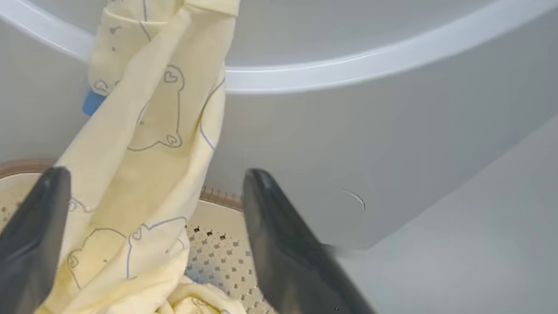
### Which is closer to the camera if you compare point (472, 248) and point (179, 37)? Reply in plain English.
Between point (472, 248) and point (179, 37), the one more in the foreground is point (179, 37).

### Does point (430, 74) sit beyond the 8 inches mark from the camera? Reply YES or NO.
YES.

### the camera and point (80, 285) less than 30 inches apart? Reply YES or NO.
YES.

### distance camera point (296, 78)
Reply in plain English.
The camera sees point (296, 78) at a depth of 13.7 inches.

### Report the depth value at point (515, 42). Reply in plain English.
Point (515, 42) sits 13.3 inches from the camera.

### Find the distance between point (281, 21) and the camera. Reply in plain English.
Along the camera's viewing axis, point (281, 21) is 12.5 inches out.

